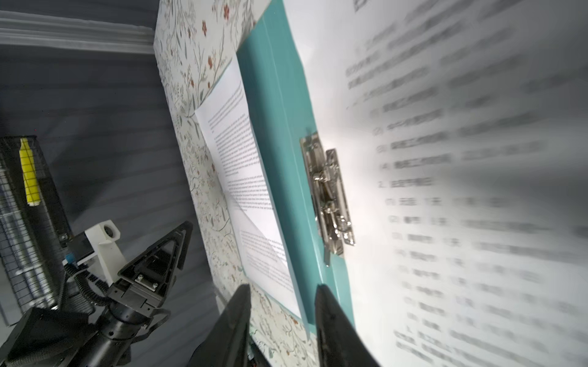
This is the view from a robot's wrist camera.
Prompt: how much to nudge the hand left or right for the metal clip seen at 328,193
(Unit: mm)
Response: right by 37 millimeters

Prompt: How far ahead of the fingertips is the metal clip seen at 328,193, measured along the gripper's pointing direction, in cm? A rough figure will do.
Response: ~8 centimeters

